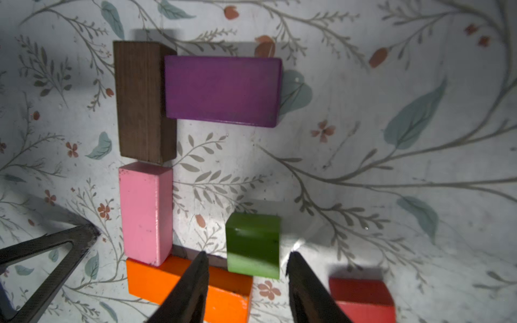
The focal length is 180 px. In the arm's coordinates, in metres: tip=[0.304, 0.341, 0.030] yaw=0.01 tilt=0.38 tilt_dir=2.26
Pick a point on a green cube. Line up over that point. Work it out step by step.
Green cube: at (253, 243)
Going straight down, the gripper lands at: (253, 254)
Error right in the picture ≈ 0.000 m
Error up in the picture ≈ 0.006 m
Picture right, in the arm's axes = (cos(yaw), sin(yaw)) = (cos(0.01), sin(0.01)) = (1.000, 0.010)
Picture up, in the arm's axes = (-sin(yaw), cos(yaw)) = (-0.010, 1.000)
Move = error right × picture right + error up × picture up = 0.000 × (1.000, 0.010) + 0.006 × (-0.010, 1.000) = (0.000, 0.006) m
Goal = tip + move = (0.304, 0.341) + (0.000, 0.006) = (0.304, 0.347) m
Length of the move = √(0.000² + 0.006²) = 0.006 m
Lined up to begin with (within 0.02 m)? 0.006 < 0.02, so yes
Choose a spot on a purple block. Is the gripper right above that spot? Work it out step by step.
Purple block: at (222, 91)
Going straight down, the gripper lands at: (253, 254)
Error right in the picture ≈ -0.015 m
Error up in the picture ≈ 0.080 m
Picture right, in the arm's axes = (cos(yaw), sin(yaw)) = (cos(0.01), sin(0.01)) = (1.000, 0.010)
Picture up, in the arm's axes = (-sin(yaw), cos(yaw)) = (-0.010, 1.000)
Move = error right × picture right + error up × picture up = -0.015 × (1.000, 0.010) + 0.080 × (-0.010, 1.000) = (-0.016, 0.080) m
Goal = tip + move = (0.304, 0.341) + (-0.016, 0.080) = (0.288, 0.421) m
Length of the move = √((-0.016)² + 0.080²) = 0.082 m
Lined up (within 0.02 m)? 0.082 ≥ 0.02, so no
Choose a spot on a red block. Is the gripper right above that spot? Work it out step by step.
Red block: at (361, 299)
Going straight down, the gripper lands at: (253, 254)
Error right in the picture ≈ 0.057 m
Error up in the picture ≈ -0.018 m
Picture right, in the arm's axes = (cos(yaw), sin(yaw)) = (cos(0.01), sin(0.01)) = (1.000, 0.010)
Picture up, in the arm's axes = (-sin(yaw), cos(yaw)) = (-0.010, 1.000)
Move = error right × picture right + error up × picture up = 0.057 × (1.000, 0.010) + (-0.018) × (-0.010, 1.000) = (0.057, -0.017) m
Goal = tip + move = (0.304, 0.341) + (0.057, -0.017) = (0.361, 0.324) m
Length of the move = √(0.057² + (-0.017)²) = 0.059 m
Lined up (within 0.02 m)? 0.059 ≥ 0.02, so no
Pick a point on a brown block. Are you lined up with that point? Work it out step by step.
Brown block: at (144, 100)
Going straight down, the gripper lands at: (253, 254)
Error right in the picture ≈ -0.060 m
Error up in the picture ≈ 0.078 m
Picture right, in the arm's axes = (cos(yaw), sin(yaw)) = (cos(0.01), sin(0.01)) = (1.000, 0.010)
Picture up, in the arm's axes = (-sin(yaw), cos(yaw)) = (-0.010, 1.000)
Move = error right × picture right + error up × picture up = -0.060 × (1.000, 0.010) + 0.078 × (-0.010, 1.000) = (-0.061, 0.077) m
Goal = tip + move = (0.304, 0.341) + (-0.061, 0.077) = (0.243, 0.418) m
Length of the move = √((-0.061)² + 0.077²) = 0.098 m
Lined up (within 0.02 m)? 0.098 ≥ 0.02, so no
